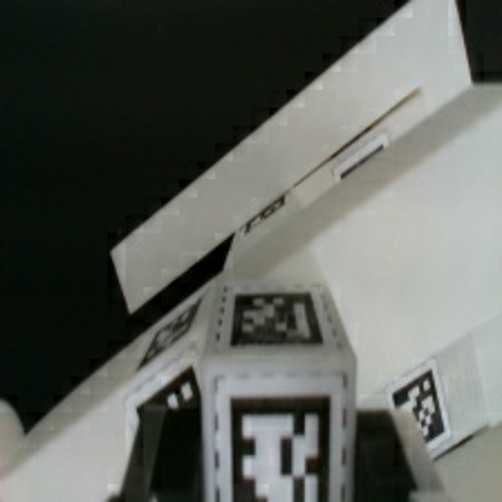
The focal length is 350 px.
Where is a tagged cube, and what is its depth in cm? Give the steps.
Position in the image: (279, 368)
Opposite edges: (205, 392), (352, 392)
Size in the image = 352 - 205 = 147 px
True size ≈ 2.8 cm
Distance from the camera = focal length · true size / size in the image = 350 · 2.8 / 147 = 6.7 cm
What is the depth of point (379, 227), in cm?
10.1
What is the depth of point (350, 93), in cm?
15.8
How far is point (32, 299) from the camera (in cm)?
21.4
